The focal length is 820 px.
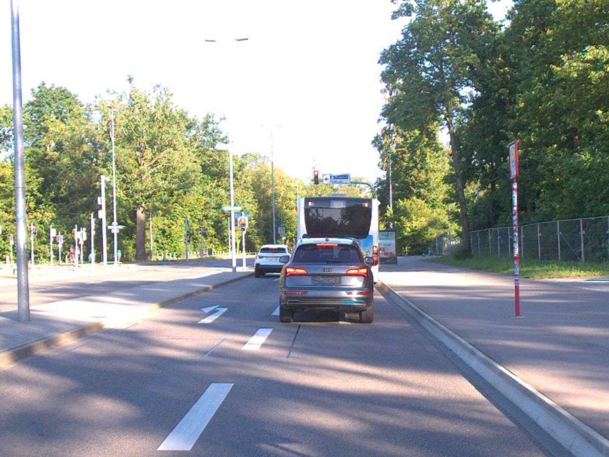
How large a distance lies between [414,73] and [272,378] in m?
46.7

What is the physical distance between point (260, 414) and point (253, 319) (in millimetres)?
9499

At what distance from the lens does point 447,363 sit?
10.7 meters

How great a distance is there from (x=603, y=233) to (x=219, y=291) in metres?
18.1

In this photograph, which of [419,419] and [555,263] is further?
[555,263]

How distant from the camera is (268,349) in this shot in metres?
12.2

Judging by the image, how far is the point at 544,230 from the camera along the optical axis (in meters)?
41.6

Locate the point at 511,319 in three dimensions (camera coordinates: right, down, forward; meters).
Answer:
(3.66, 1.53, 14.27)

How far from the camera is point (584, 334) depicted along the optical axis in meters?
11.7

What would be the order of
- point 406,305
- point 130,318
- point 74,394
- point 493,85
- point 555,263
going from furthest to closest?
point 493,85 → point 555,263 → point 406,305 → point 130,318 → point 74,394

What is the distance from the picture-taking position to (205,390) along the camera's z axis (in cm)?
879

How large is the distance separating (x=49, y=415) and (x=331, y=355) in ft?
16.0

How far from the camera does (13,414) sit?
7.53 m

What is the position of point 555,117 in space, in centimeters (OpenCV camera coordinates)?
(1325, -558, 4271)

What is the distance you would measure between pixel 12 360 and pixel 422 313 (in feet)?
29.0

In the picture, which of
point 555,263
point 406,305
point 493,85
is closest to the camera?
point 406,305

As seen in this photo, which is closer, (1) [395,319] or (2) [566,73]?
(1) [395,319]

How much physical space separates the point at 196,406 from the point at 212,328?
7431 millimetres

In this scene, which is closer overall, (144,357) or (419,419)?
(419,419)

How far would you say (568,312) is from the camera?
14907 millimetres

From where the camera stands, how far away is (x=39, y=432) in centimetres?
684

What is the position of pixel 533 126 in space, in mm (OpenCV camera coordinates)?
(11869, -5037, 41893)

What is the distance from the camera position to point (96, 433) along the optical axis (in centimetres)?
672
